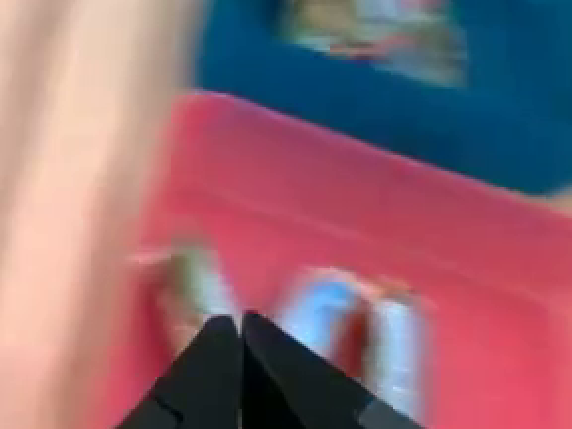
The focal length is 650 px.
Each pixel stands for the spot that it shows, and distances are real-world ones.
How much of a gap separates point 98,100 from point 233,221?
0.09 m

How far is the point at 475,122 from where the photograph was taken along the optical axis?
0.33m

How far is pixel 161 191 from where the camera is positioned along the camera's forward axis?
0.31m

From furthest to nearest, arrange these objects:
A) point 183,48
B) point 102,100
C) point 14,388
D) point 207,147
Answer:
point 183,48
point 102,100
point 207,147
point 14,388

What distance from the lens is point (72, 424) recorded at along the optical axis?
252mm

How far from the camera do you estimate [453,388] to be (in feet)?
1.10

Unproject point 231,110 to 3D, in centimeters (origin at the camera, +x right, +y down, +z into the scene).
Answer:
(-2.3, -4.2, 26.3)

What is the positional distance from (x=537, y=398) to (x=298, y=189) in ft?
0.55

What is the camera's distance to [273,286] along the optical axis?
1.033 ft

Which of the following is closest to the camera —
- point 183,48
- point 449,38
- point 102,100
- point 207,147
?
point 207,147

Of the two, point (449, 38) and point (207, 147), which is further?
point (449, 38)

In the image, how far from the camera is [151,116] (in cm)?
32.4

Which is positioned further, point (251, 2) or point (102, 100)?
point (251, 2)

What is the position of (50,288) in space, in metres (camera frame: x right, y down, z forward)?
(-0.103, 0.033, 0.269)

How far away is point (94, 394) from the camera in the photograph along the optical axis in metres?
0.26

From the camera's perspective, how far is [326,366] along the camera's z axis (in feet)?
0.28

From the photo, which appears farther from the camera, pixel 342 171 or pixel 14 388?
pixel 342 171

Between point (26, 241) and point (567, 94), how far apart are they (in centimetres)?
32.8

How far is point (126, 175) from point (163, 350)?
87mm

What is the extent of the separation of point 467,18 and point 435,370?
241 mm

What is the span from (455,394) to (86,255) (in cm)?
19.4

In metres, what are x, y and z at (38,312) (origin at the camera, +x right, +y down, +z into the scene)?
(-0.107, 0.043, 0.263)

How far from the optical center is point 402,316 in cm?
30.7
